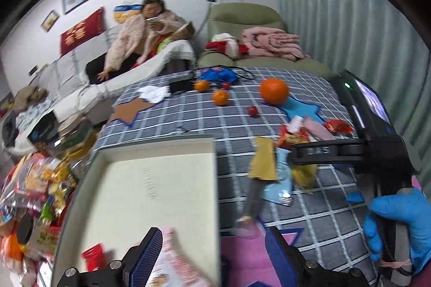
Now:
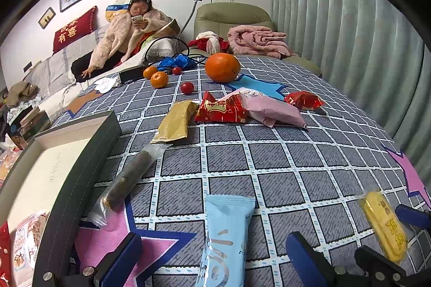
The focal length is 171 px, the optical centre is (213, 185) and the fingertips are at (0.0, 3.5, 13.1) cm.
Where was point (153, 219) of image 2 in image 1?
[278, 222]
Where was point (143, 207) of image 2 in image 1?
[268, 215]
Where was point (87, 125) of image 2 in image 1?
[179, 143]
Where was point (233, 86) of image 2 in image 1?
[284, 109]
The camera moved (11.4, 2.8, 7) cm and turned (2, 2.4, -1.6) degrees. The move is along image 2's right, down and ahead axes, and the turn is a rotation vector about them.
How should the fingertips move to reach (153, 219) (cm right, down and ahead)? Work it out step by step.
Same point in image 1: (278, 222)
Lens distortion: too large to triangulate
Depth by eye ≈ 12.1 cm
Right of the camera ≈ -4.5 cm
Down from the camera ≈ 2.5 cm
Offset = (right, down, depth) - fingertips = (-4.5, 2.5, 12.1) - (0.0, 3.5, 13.1) = (-4.5, -1.0, -1.0) cm
Would the fingertips close on that exact spot? maybe
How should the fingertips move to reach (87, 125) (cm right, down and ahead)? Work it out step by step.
Same point in image 1: (179, 143)
Lens distortion: too large to triangulate
Depth by eye ≈ 17.8 cm
Right of the camera ≈ -17.5 cm
Down from the camera ≈ -8.4 cm
Offset = (right, down, depth) - fingertips = (-17.5, -8.4, 17.8) - (0.0, 3.5, 13.1) = (-17.5, -11.9, 4.7) cm
Would the fingertips close on that exact spot? no
